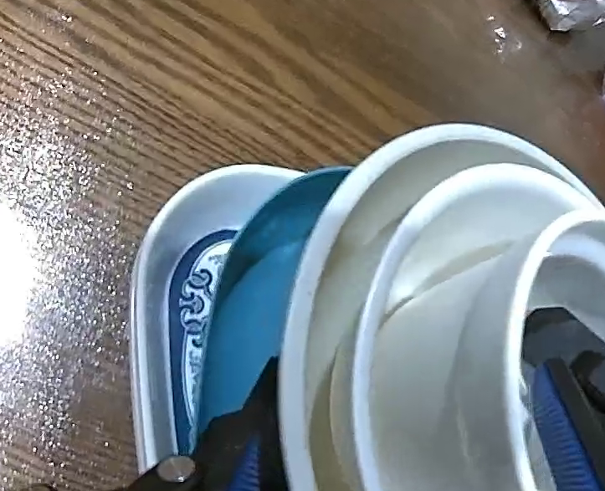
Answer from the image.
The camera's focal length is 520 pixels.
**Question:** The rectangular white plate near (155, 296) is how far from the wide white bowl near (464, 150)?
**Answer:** 8.4 centimeters.

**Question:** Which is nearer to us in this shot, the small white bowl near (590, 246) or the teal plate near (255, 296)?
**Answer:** The small white bowl.

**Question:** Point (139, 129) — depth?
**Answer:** 16.2 centimeters.

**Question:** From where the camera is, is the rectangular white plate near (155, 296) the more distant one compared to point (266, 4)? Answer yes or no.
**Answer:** No.

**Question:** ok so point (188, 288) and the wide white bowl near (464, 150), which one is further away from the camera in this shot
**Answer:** Point (188, 288).

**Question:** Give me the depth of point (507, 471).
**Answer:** 7.4 centimeters.

